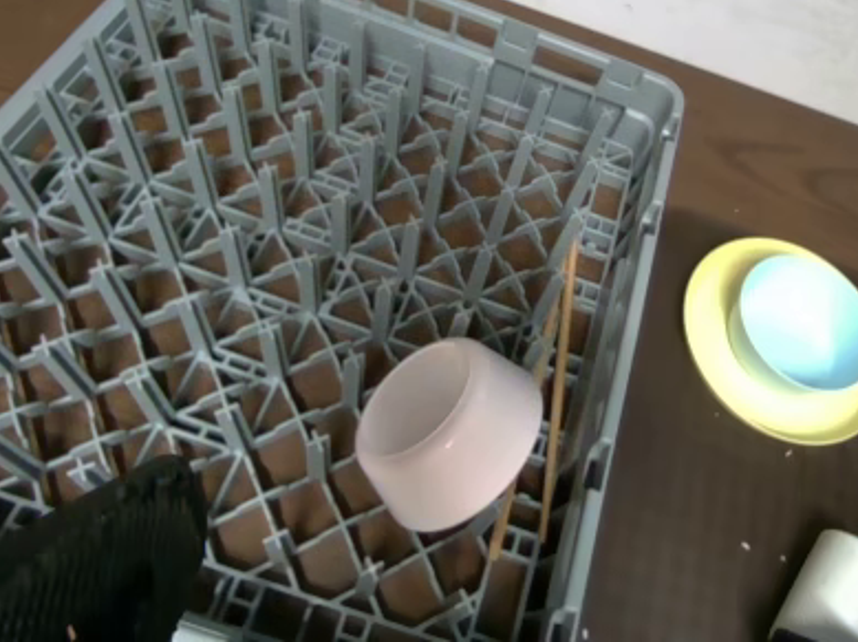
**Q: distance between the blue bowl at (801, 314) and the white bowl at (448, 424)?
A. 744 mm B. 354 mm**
B

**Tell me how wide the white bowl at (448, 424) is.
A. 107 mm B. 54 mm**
A

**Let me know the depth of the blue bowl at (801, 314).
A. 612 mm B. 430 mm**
A

